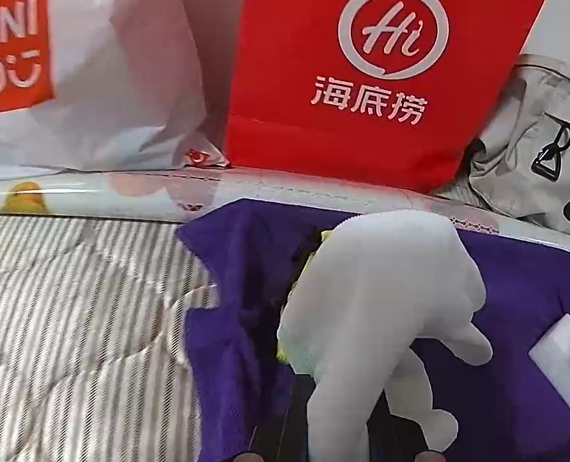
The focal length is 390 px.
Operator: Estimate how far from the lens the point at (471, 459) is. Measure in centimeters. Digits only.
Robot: 20.0
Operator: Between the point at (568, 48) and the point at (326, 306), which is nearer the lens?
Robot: point at (326, 306)
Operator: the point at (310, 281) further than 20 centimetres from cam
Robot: no
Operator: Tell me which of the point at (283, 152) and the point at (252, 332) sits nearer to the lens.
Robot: point at (252, 332)
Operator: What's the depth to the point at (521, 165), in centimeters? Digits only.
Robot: 34.3
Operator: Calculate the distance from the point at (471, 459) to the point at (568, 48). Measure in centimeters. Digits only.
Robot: 47.8
